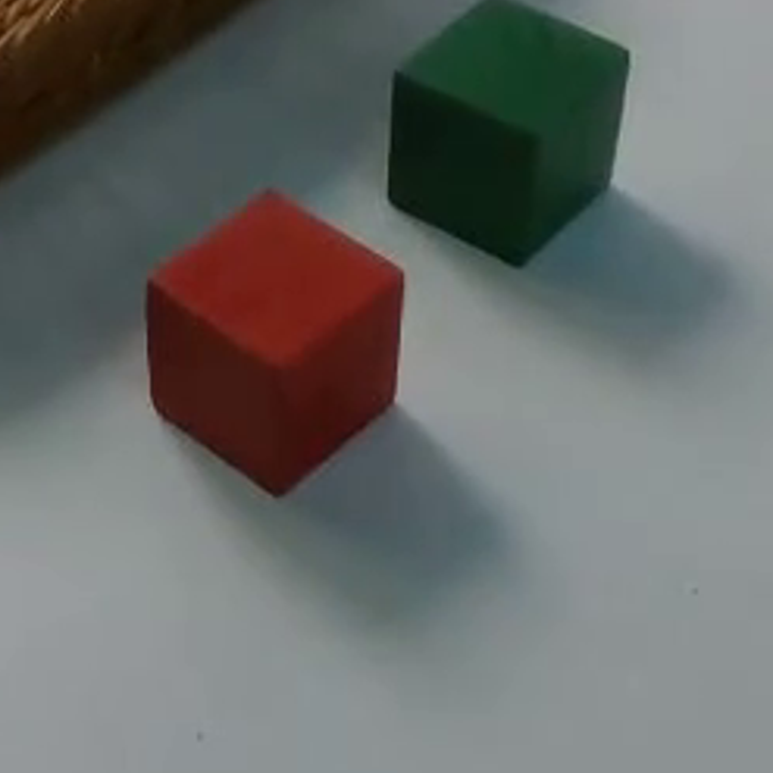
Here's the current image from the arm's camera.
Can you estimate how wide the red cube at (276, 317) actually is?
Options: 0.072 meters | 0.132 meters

0.072 meters

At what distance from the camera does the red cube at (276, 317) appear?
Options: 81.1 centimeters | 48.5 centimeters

48.5 centimeters

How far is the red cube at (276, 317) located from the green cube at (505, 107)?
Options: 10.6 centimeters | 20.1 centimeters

10.6 centimeters

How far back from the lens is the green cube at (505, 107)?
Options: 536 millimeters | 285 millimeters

536 millimeters

